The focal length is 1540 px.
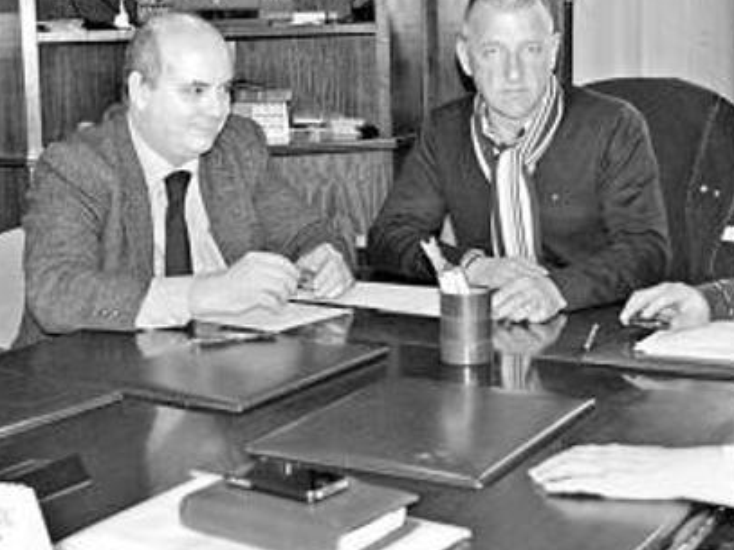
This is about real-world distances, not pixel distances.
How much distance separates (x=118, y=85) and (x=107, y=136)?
215 cm

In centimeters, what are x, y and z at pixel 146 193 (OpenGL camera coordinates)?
(-38, 14, -268)

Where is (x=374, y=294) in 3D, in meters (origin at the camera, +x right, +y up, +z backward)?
(0.01, -0.03, -2.62)

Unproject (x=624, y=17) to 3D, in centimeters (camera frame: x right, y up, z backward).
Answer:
(79, 79, -473)

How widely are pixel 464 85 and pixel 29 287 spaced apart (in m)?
2.49

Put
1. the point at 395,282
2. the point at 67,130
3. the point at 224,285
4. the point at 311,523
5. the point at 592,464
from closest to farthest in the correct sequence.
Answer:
1. the point at 311,523
2. the point at 592,464
3. the point at 224,285
4. the point at 395,282
5. the point at 67,130

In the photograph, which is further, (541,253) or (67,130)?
(67,130)

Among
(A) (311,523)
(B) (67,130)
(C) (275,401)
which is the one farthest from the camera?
(B) (67,130)

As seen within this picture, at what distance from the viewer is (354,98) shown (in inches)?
188

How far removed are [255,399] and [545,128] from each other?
53.7 inches

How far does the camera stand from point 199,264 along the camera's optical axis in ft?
9.09

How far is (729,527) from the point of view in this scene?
5.72 feet

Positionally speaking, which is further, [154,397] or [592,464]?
[154,397]

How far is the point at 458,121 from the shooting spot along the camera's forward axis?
10.5 ft

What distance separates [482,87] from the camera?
9.99 ft

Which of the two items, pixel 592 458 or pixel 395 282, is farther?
pixel 395 282

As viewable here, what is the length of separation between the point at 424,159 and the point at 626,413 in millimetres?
1421

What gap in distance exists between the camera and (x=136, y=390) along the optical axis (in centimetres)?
195

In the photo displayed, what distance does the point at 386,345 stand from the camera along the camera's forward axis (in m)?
2.23

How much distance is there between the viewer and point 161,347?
2.21 metres

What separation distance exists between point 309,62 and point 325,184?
0.49m

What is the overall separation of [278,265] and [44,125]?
7.65ft

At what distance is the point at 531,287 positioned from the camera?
2.41m
